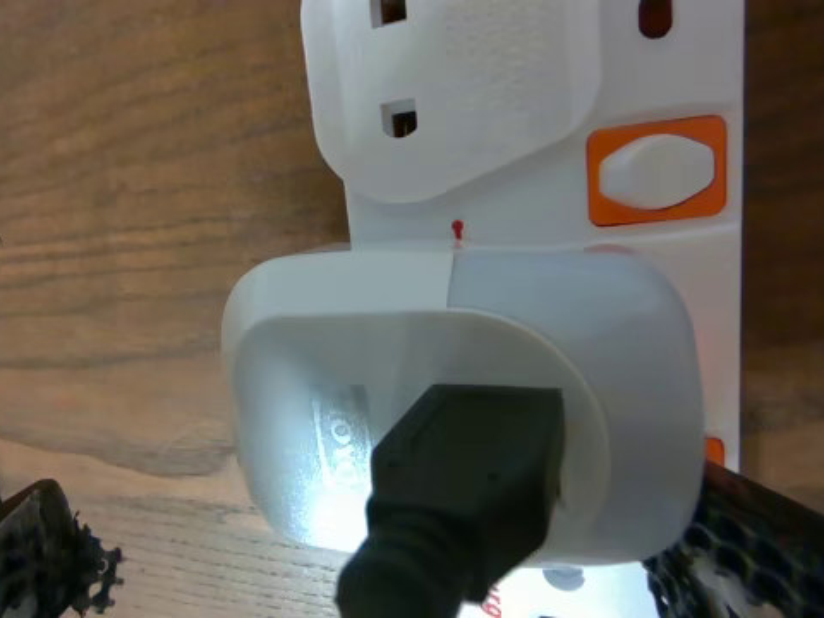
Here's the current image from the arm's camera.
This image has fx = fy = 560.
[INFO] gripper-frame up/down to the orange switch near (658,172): Up by 5 cm.
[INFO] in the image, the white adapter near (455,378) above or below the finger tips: Above.
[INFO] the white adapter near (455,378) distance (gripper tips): 4 cm.
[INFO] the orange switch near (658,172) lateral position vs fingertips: Right by 5 cm.
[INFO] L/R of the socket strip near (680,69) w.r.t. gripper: Right.
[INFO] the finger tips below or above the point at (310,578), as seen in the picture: Above.
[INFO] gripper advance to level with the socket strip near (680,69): 2 cm.
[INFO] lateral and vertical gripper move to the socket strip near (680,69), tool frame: Right by 5 cm; up by 7 cm.
